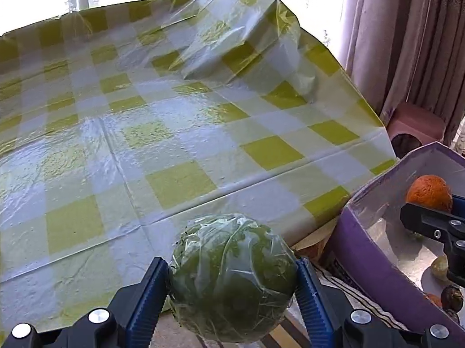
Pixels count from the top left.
Operator: is the wrapped green fruit at pixel column 230, row 279 more than 7 cm across
Return a boolean.
Robot: False
Operator: Left or right: which way does the purple box at pixel column 364, row 255 travel to reach the wrapped green fruit at pixel column 230, row 279 in this shot?
Robot: Left.
Operator: To end up at the purple box at pixel column 364, row 255, does the wrapped green fruit at pixel column 230, row 279 have to move farther from the camera or closer to it?
Robot: Farther.
